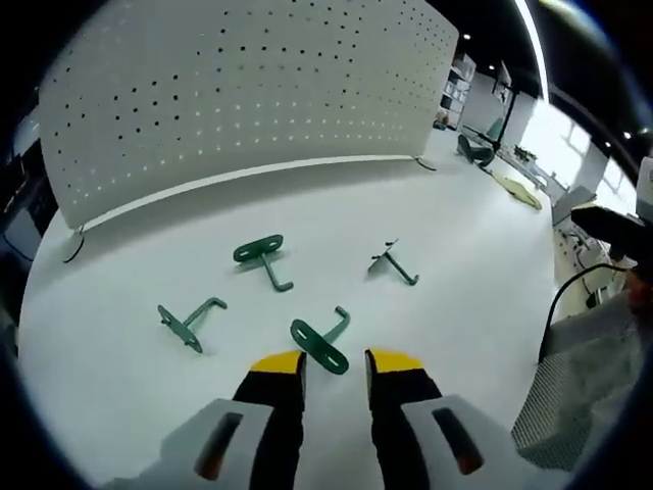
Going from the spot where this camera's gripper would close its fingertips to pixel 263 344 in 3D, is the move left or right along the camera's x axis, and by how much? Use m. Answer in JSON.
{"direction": "left", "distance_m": 0.043}

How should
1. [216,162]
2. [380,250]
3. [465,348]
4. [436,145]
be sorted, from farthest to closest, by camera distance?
[436,145], [216,162], [380,250], [465,348]

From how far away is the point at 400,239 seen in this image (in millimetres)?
230

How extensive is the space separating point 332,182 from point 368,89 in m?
0.173

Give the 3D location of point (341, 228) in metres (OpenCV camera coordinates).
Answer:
(0.010, -0.023, 0.226)

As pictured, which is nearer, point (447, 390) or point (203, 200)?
point (447, 390)

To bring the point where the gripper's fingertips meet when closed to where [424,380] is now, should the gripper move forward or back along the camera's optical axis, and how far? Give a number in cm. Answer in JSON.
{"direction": "back", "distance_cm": 5.7}

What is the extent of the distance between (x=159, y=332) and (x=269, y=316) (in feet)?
0.294

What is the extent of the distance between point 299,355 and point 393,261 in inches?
4.89

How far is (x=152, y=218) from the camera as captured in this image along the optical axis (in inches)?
7.41

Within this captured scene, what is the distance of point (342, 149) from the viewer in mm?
339

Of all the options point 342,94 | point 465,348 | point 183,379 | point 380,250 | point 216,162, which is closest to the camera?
point 183,379

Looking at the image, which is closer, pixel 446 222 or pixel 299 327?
pixel 299 327

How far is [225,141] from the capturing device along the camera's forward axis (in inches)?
8.85

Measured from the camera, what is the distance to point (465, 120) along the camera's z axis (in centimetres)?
337.7

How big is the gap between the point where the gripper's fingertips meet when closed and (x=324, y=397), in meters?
0.042

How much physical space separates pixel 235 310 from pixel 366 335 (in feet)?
0.319

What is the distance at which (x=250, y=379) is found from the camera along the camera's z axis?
7.3 centimetres

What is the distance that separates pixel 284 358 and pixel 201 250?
13.6 centimetres

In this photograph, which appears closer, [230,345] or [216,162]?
[230,345]

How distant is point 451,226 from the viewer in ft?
0.897

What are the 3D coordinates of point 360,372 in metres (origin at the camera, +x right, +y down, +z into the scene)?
(0.019, 0.080, 0.126)

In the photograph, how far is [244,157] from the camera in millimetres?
257

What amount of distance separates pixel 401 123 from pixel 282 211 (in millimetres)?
312

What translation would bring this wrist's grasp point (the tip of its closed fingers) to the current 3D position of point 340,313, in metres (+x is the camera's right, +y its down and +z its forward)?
(0.009, -0.003, 0.031)

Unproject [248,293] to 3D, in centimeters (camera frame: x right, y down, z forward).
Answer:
(-6.3, 3.3, 15.4)

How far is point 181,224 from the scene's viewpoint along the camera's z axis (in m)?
0.191
